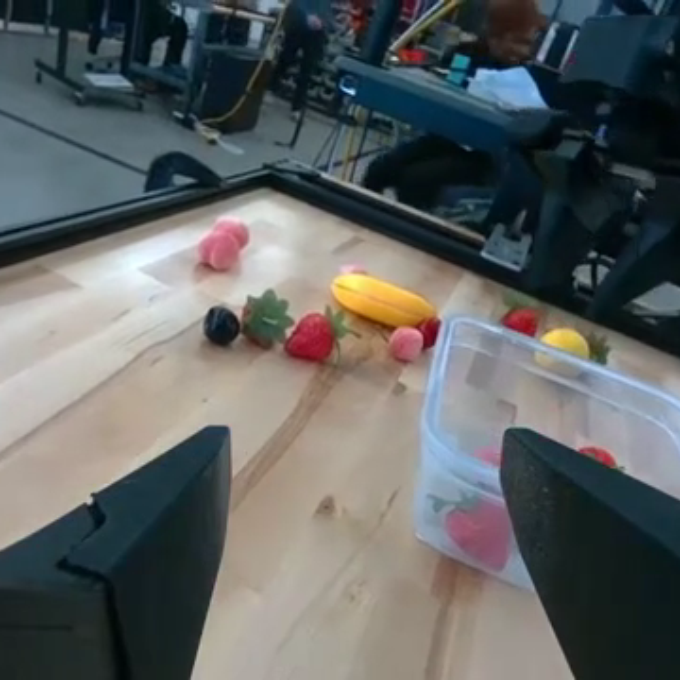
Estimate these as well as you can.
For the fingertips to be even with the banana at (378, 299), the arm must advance 16.8 in.
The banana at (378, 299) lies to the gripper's right.
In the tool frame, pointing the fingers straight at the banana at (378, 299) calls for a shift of 1.8 in to the right and 3.5 in down.
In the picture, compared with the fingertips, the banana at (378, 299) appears higher.
